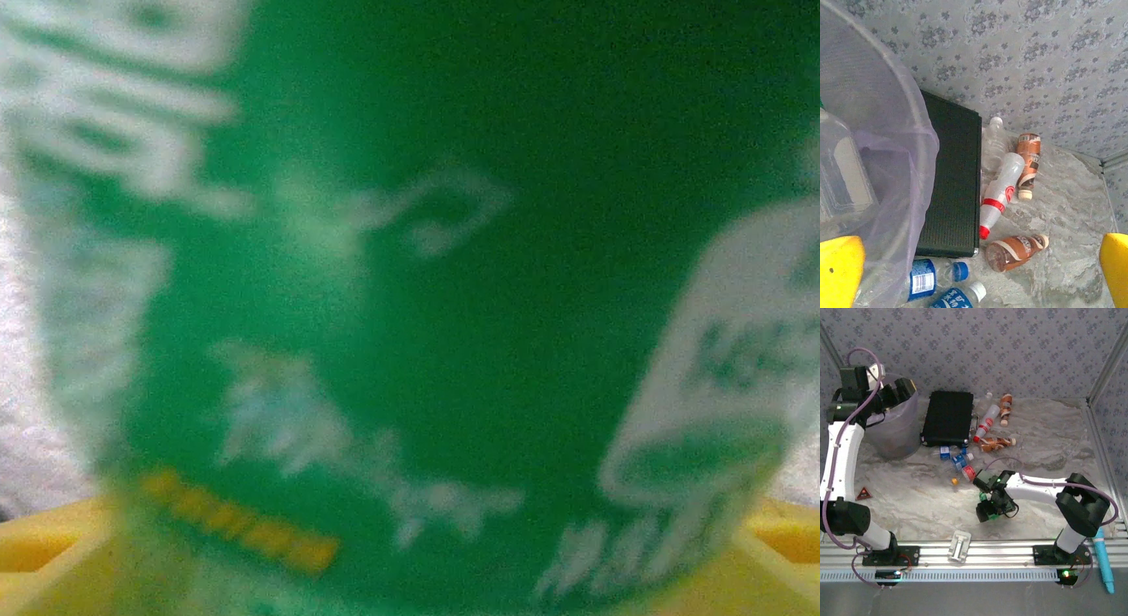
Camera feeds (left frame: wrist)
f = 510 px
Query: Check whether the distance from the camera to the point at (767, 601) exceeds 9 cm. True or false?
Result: False.
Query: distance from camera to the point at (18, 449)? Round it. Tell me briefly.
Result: 12 cm.
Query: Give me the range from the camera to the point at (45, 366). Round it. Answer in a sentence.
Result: I'd estimate 10 cm.
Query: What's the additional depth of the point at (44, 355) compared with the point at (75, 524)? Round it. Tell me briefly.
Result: Approximately 3 cm.
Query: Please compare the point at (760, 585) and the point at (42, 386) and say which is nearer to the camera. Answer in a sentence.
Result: The point at (760, 585) sits closer.
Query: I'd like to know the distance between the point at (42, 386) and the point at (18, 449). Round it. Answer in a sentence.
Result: They're about 2 cm apart.
